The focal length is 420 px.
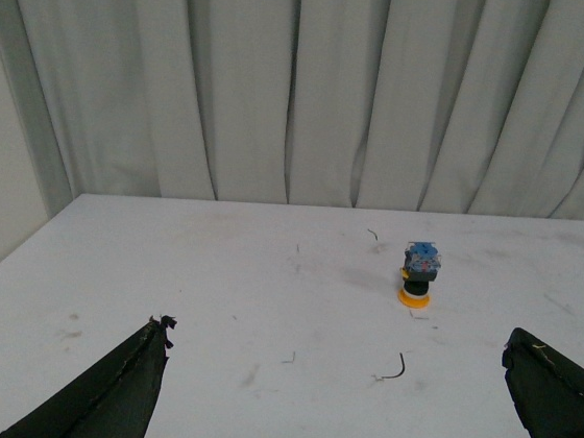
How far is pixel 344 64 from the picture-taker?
0.575 m

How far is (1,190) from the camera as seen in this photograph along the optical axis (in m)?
0.562

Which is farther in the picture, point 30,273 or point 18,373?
point 30,273

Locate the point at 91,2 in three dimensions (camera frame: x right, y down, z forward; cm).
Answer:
(-26.3, -28.3, 55.4)

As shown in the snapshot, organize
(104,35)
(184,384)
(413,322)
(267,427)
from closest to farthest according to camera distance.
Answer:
(267,427)
(184,384)
(413,322)
(104,35)

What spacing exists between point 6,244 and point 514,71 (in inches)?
29.30

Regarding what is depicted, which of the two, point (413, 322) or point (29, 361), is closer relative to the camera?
point (29, 361)

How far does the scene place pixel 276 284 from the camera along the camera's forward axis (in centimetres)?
52.9

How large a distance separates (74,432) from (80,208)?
708 mm

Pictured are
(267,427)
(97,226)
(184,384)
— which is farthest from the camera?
(97,226)

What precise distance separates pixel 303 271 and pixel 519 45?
0.417 meters

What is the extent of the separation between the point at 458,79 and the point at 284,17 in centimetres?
25.5

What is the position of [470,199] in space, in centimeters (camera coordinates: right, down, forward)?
(30.1, -3.2, 69.8)

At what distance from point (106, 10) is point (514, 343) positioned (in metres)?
0.632

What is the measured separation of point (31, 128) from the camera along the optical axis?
2.017 feet

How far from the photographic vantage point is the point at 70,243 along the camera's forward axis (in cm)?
59.8

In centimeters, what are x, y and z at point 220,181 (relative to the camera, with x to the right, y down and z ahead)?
(-12.0, -6.2, 70.3)

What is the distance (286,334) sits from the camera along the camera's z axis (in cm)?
45.3

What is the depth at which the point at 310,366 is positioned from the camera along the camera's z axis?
414 mm

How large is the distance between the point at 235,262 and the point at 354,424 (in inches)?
10.99

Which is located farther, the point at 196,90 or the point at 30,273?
the point at 196,90

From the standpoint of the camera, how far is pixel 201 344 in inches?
17.13

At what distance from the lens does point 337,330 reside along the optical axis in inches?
18.11
